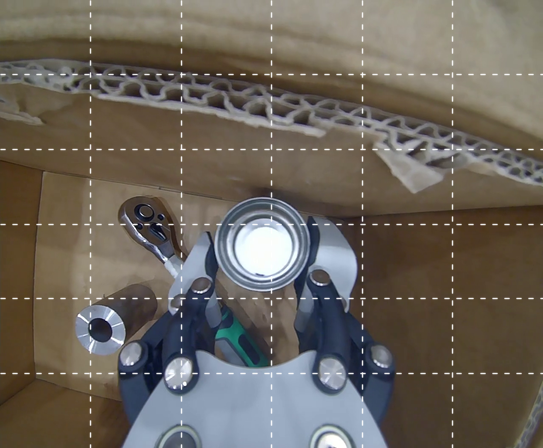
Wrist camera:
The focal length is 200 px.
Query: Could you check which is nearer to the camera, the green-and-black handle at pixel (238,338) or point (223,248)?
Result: Point (223,248)
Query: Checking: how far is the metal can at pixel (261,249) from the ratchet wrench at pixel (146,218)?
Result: 0.120 m
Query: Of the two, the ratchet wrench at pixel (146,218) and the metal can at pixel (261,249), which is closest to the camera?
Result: The metal can
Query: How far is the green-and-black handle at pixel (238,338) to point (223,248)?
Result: 0.113 m
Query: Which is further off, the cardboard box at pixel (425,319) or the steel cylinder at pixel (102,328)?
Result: The steel cylinder
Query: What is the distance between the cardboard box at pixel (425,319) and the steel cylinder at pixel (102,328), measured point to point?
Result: 0.205 m
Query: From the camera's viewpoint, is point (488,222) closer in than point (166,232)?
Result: Yes
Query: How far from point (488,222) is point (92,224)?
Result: 0.267 m
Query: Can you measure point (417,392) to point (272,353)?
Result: 0.133 m
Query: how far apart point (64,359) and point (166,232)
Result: 0.174 m
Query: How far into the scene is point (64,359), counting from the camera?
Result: 0.189 m
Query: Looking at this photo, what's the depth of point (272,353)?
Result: 0.195 m
